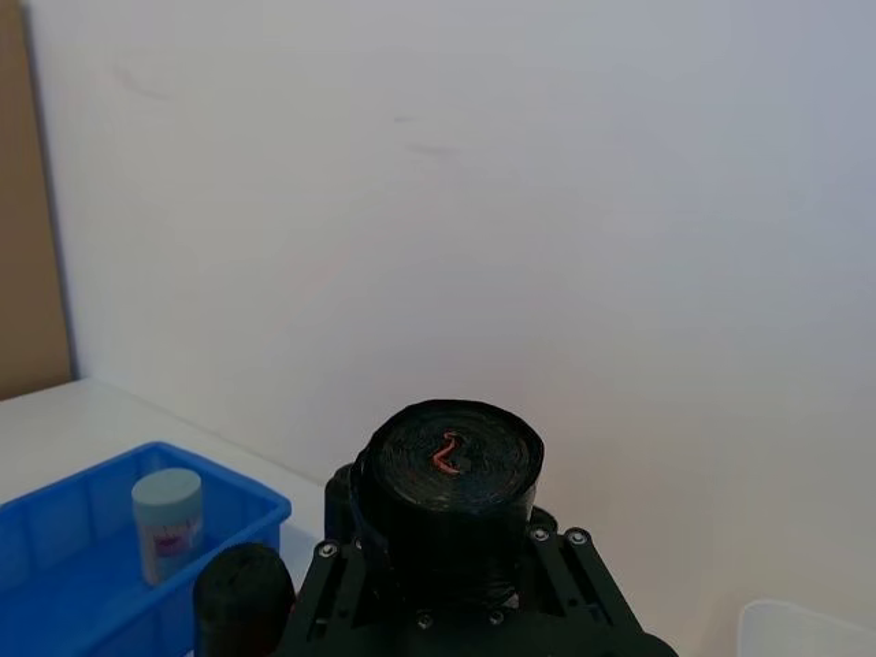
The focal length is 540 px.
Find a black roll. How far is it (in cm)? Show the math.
Position in the image: (445, 475)
Opposite edges: (351, 485), (527, 520)
Span in the image = sqrt((527 - 351)^2 + (520 - 485)^2) = 179 px
Actual span: about 4.4 cm
Distance = focal length * actual span / span in the image = 540 * 4.4 / 179 = 13.3 cm
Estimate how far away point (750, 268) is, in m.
0.321
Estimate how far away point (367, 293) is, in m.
0.479
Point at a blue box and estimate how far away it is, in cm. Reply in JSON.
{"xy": [77, 598], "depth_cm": 40.6}
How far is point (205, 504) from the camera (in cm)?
46.2
